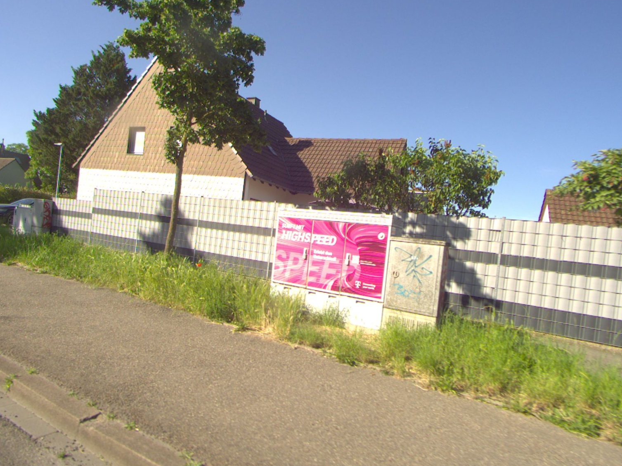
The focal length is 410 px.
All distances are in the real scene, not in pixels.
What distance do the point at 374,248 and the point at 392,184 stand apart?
3354 mm

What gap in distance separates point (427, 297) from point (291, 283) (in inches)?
85.1

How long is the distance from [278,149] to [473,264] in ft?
48.1

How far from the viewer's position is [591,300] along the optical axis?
6.63 m

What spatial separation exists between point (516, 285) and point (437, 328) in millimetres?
2776

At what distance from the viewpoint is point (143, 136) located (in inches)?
672

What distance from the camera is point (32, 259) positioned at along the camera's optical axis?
824cm

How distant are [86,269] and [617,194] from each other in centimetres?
812

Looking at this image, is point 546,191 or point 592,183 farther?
point 546,191

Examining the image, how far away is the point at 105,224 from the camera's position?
13.3m

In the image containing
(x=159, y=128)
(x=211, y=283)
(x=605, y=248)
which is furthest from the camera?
(x=159, y=128)

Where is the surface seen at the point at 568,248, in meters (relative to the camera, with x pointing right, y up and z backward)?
(4.28, -0.24, -6.83)

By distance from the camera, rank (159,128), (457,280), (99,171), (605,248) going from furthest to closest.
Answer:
(99,171), (159,128), (457,280), (605,248)

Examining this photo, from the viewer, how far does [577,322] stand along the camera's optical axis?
22.0 ft

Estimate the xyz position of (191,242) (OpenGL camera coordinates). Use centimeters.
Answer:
(-333, -25, -1127)

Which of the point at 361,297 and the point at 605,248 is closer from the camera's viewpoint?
the point at 361,297

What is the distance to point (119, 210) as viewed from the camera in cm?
1297

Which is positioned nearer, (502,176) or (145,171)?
(502,176)

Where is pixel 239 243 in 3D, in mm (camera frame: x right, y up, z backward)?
(-1849, -259, -10424)

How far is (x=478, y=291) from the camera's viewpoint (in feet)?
24.5

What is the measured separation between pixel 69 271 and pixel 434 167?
7.26m

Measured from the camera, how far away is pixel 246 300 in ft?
18.2

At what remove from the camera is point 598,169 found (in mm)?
3842
